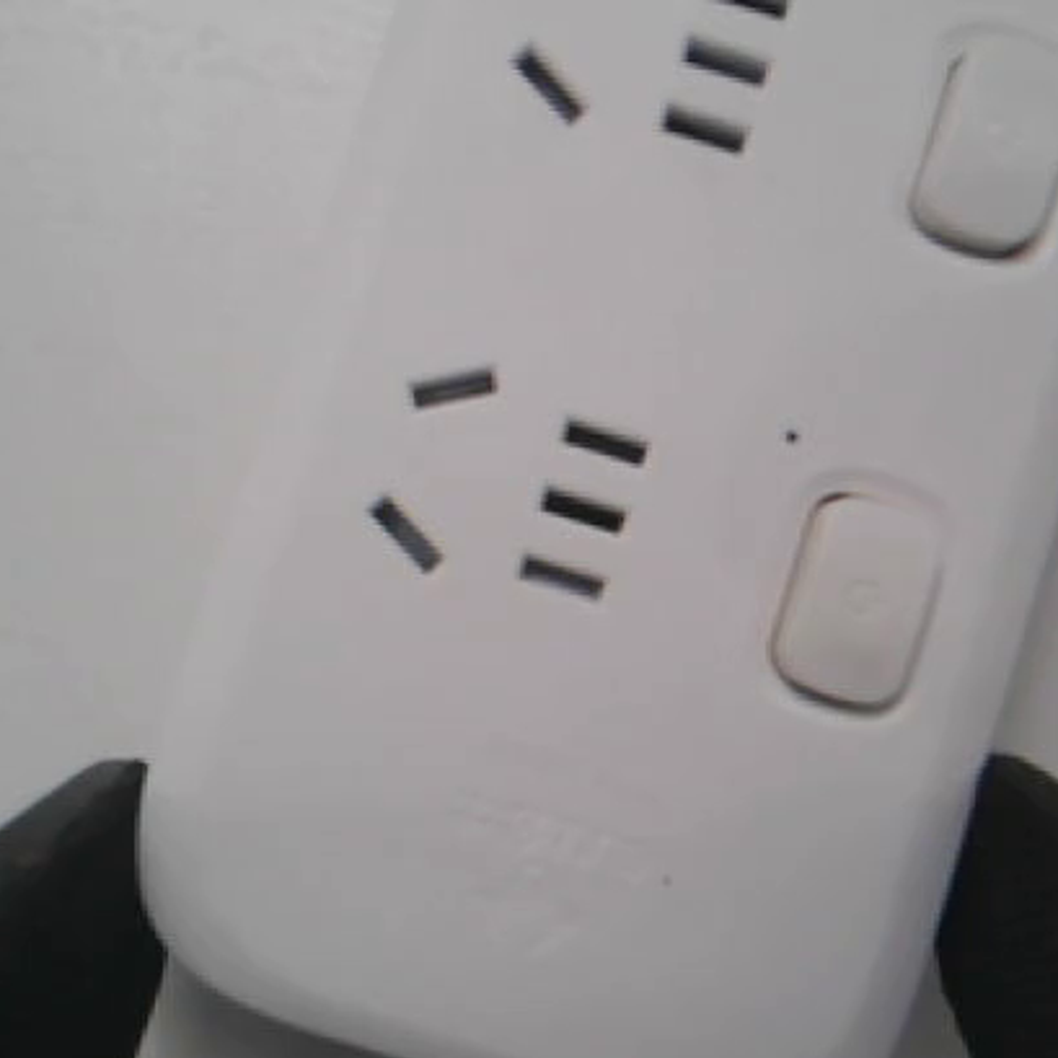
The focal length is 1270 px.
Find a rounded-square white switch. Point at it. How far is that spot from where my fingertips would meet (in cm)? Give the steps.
Where the fingertips would meet: at (561, 902), depth ≈ 12.0 cm
Rounded-square white switch: at (867, 567), depth ≈ 11.1 cm
Ahead = object depth − fingertip depth = 11.1 − 12.0 = -0.9 cm
Right of the fingertips ≈ 2.7 cm
Down from the fingertips ≈ -3.1 cm
Total distance = √(ahead² + right² + down²) = √((-0.9)² + 2.7² + (-3.1)²) = 4.2 cm
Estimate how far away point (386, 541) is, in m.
0.109
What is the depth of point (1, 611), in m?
0.138
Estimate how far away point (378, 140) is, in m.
0.113
